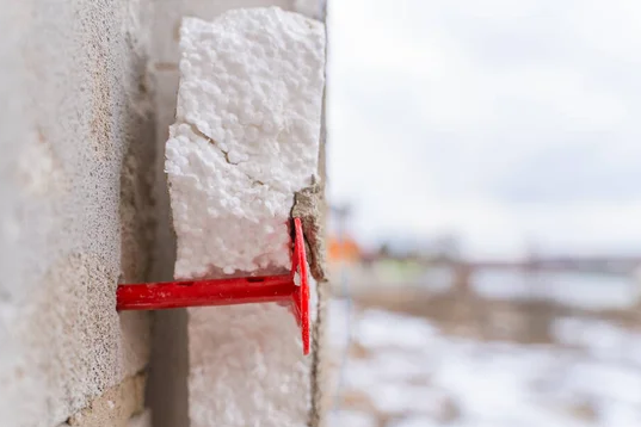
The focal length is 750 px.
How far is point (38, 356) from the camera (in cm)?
25.6
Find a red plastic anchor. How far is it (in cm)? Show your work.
Location: (230, 290)
Opposite edges: (116, 299), (307, 285)
Apparent span = √((307 − 116)² + (299 − 285)²) = 192 px
Actual span ≈ 8.5 cm
Distance from the camera = focal length × actual span / apparent span = 750 × 8.5 / 192 = 33.2 cm
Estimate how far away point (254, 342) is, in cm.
36.7
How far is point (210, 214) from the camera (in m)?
0.340
